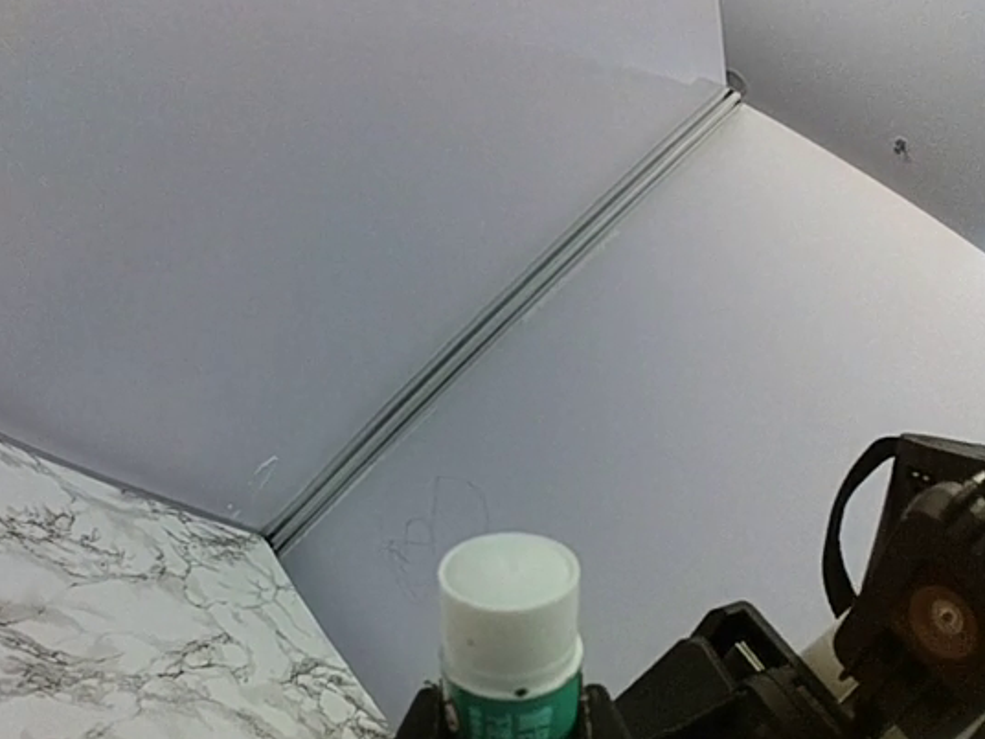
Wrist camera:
Depth reading at the white cap @ (509, 581)? Give it in centimetres. Round it.
7 centimeters.

The glue stick @ (509, 653) is how far from the camera? Give it in centimetres. Round it.
7 centimeters.

How far does the white cap @ (509, 581) sit from the glue stick @ (509, 653)? Give it in centimetres. Round it.
1 centimeter.

